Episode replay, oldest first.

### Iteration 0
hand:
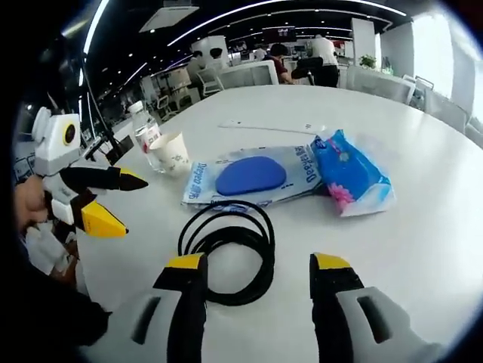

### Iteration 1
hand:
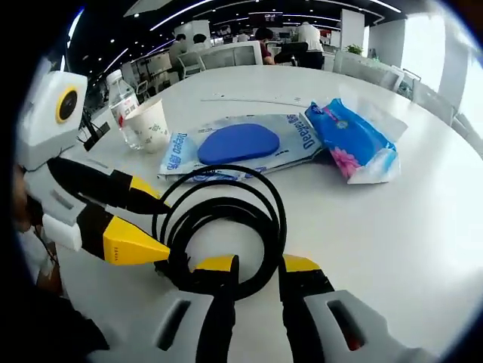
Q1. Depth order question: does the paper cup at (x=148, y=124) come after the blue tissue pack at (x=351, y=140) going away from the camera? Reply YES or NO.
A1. YES.

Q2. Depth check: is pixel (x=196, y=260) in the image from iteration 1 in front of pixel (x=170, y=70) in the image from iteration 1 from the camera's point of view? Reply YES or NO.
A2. YES.

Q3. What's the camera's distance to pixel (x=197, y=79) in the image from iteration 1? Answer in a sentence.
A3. The z-distance from the camera to pixel (x=197, y=79) in the image from iteration 1 is 26.9 inches.

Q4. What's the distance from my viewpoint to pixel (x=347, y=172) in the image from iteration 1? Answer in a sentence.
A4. The distance between the lens and pixel (x=347, y=172) in the image from iteration 1 is 6.1 inches.

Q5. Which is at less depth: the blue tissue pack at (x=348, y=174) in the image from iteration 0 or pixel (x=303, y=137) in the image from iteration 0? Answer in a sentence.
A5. Comparing the blue tissue pack at (x=348, y=174) in the image from iteration 0 and pixel (x=303, y=137) in the image from iteration 0, the smaller distance from the camera belongs to the blue tissue pack at (x=348, y=174) in the image from iteration 0.

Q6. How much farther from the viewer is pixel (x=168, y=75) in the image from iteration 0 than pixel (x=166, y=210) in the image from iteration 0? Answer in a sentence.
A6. Relative to pixel (x=166, y=210) in the image from iteration 0, pixel (x=168, y=75) in the image from iteration 0 is further back by 145.6 inches.

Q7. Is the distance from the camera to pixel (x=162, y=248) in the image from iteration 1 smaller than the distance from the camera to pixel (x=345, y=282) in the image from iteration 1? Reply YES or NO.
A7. YES.

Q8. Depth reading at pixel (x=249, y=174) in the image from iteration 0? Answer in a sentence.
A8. Pixel (x=249, y=174) in the image from iteration 0 sits 10.5 inches from the camera.

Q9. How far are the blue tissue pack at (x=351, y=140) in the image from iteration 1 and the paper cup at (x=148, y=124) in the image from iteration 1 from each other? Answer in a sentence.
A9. As the crow flies, the blue tissue pack at (x=351, y=140) in the image from iteration 1 to the paper cup at (x=148, y=124) in the image from iteration 1 is 11.7 inches.

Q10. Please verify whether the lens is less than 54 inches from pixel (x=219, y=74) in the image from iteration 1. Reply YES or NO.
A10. YES.

